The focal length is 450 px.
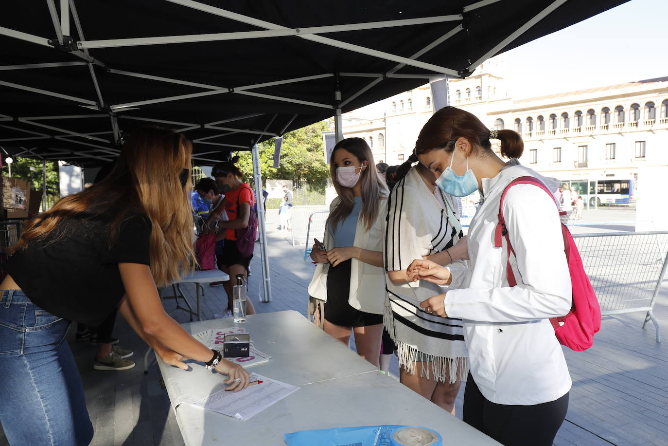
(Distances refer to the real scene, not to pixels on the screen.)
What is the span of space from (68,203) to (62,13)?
141cm

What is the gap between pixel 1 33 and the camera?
8.14ft

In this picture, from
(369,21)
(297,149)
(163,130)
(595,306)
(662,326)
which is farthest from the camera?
(297,149)

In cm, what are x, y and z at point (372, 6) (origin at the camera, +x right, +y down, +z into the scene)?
(20, -114, 237)

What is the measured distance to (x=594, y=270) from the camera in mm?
4422

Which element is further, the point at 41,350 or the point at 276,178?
the point at 276,178

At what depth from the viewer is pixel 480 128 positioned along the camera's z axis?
1554 mm

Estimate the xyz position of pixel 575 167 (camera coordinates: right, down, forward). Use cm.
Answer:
(2489, -568, 4612)

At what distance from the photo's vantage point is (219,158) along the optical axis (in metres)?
9.02

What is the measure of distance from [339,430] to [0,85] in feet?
12.8

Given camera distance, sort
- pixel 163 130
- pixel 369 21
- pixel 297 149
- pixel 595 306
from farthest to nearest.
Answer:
pixel 297 149
pixel 369 21
pixel 163 130
pixel 595 306

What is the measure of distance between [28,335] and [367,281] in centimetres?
160

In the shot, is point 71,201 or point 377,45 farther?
point 377,45

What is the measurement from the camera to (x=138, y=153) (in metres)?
1.56

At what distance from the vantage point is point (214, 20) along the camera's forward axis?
101 inches

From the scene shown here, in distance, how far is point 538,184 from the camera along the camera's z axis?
1269 mm

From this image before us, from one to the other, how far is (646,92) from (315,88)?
160 feet

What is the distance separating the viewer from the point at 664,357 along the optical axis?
4.18 metres

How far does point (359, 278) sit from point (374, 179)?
0.62 metres

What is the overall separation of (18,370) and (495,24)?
9.02 feet

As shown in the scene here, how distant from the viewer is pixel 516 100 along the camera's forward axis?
5069 cm

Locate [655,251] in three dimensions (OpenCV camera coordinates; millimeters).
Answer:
(3369, 303, 4703)

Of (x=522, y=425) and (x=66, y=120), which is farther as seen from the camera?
(x=66, y=120)
